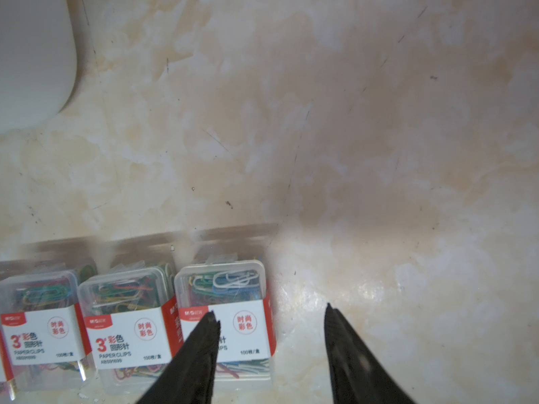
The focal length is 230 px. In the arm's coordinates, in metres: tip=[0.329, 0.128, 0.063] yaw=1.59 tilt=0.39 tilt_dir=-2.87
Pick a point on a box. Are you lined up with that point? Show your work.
Box: pixel (129, 306)
Spot straight below the gripper: (281, 274)
Offset right in the picture ≈ -0.087 m
Offset up in the picture ≈ -0.012 m
Picture right, in the arm's axes = (cos(yaw), sin(yaw)) = (cos(1.59), sin(1.59)) = (-0.019, 1.000)
Picture up, in the arm's axes = (-sin(yaw), cos(yaw)) = (-1.000, -0.019)
Move = offset right × picture right + offset up × picture up = -0.087 × (-0.019, 1.000) + (-0.012) × (-1.000, -0.019) = (0.014, -0.087) m
Goal = tip + move = (0.329, 0.128) + (0.014, -0.087) = (0.343, 0.041) m
Distance to move = √(0.014² + (-0.087)²) = 0.088 m
Lined up (within 0.02 m)? 0.088 ≥ 0.02, so no
